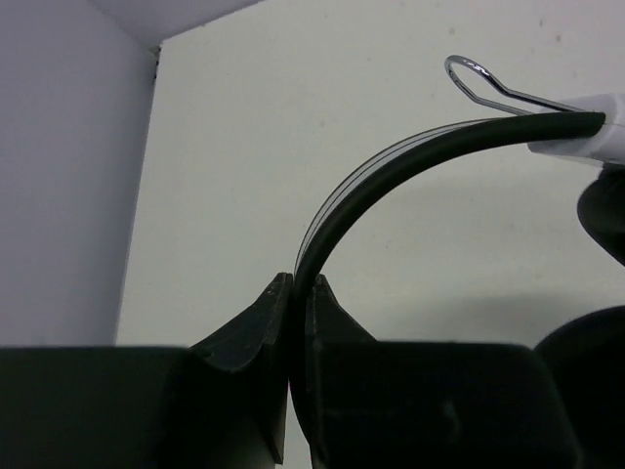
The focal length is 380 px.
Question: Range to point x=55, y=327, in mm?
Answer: approx. 487 mm

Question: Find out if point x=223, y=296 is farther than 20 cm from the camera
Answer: yes

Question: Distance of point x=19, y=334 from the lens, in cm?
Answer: approx. 45.0 cm

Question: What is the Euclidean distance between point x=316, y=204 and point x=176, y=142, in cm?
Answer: approx. 26.9 cm

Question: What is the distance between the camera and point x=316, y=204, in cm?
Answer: approx. 44.4 cm

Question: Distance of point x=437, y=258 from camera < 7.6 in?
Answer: no

